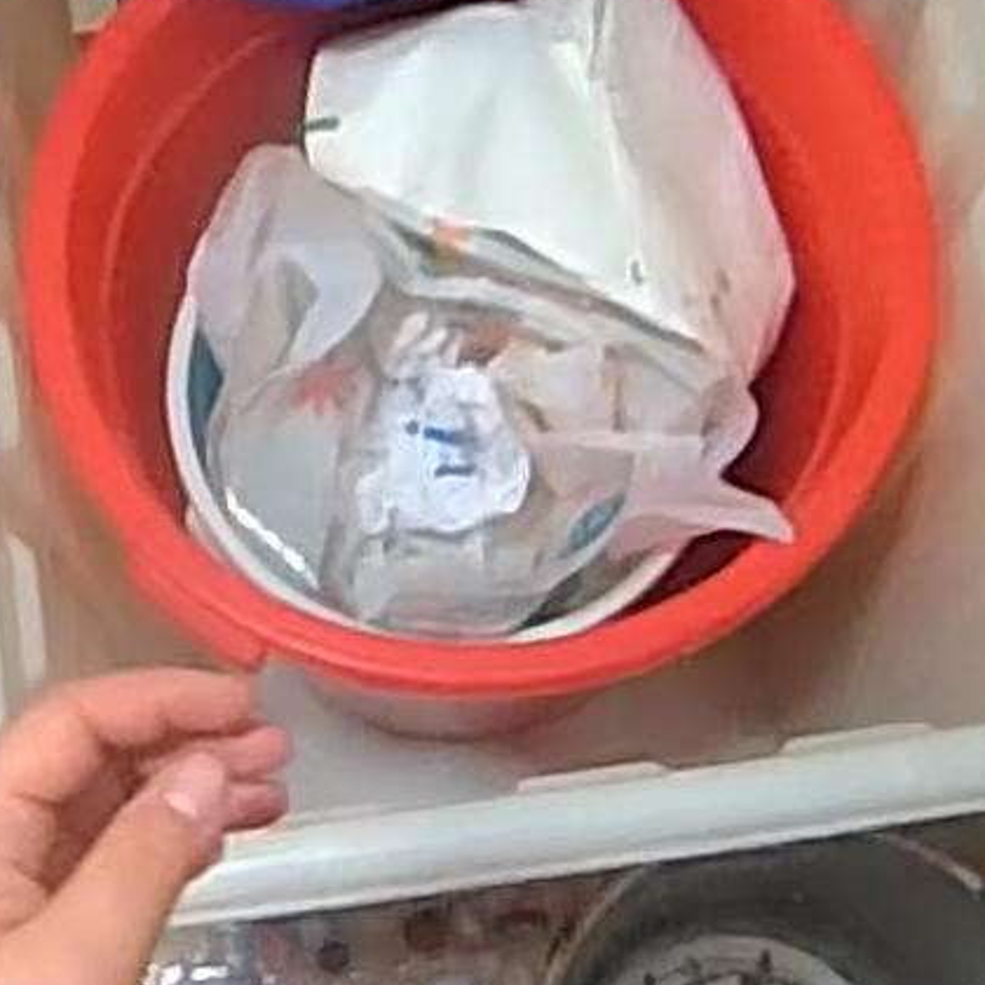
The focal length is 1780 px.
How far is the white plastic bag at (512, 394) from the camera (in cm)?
102.3
